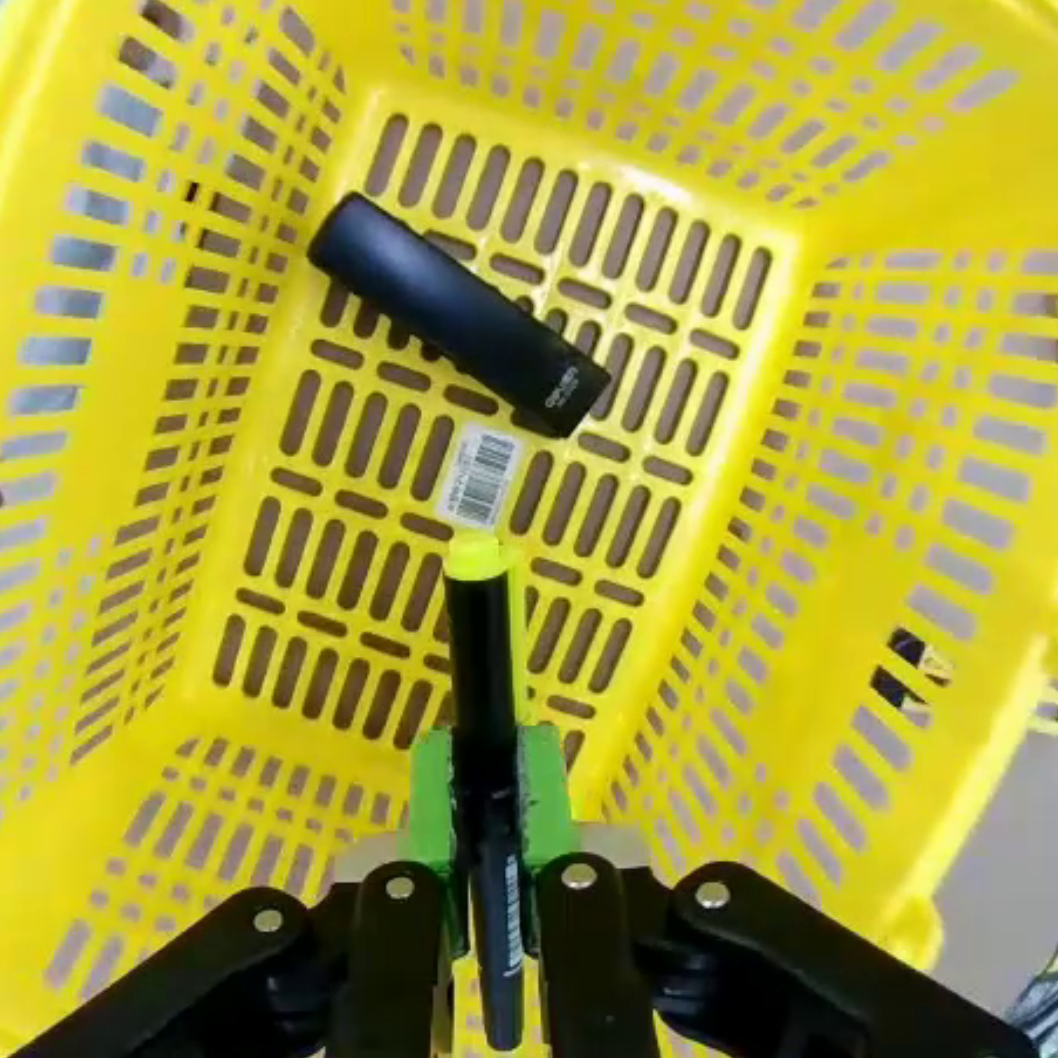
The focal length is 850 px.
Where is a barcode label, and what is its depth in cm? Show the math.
Position in the image: (488, 455)
Endpoints: (452, 468), (510, 488)
Apparent size = sqrt((510 - 452)**2 + (488 - 468)**2) = 61 px
Actual size ~ 2.4 cm
Depth = focal length * actual size / apparent size = 850 * 2.4 / 61 = 33.4 cm
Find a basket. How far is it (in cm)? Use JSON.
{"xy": [846, 214], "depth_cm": 26.2}
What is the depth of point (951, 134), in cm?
18.2
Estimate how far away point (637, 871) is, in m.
0.104
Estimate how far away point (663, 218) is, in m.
0.309
